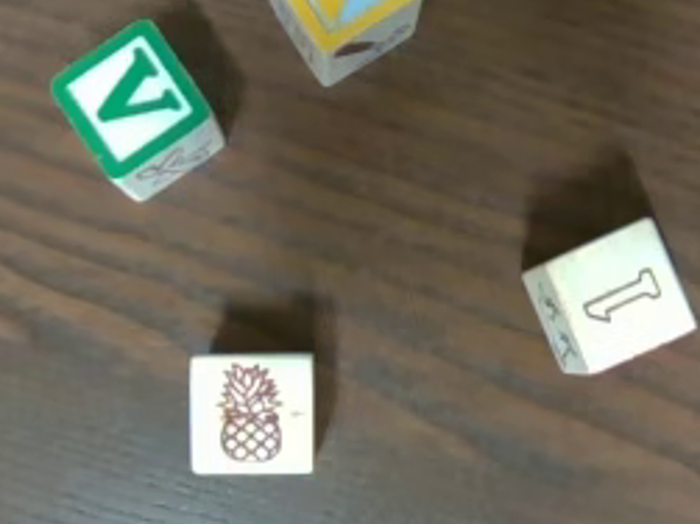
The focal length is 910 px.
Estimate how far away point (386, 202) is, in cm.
25.3
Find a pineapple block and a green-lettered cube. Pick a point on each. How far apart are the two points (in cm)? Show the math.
Pineapple block: pixel (255, 386), depth ≈ 22.4 cm
Green-lettered cube: pixel (138, 110), depth ≈ 22.2 cm
Difference across the image ≈ 7.3 cm
Depth difference = 22.4 - 22.2 = 0.2 cm
Distance = sqrt(difference across the image^2 + depth difference^2) = sqrt(7.3^2 + 0.2^2) = 7.3 cm
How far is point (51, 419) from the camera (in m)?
0.255
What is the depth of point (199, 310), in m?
0.254
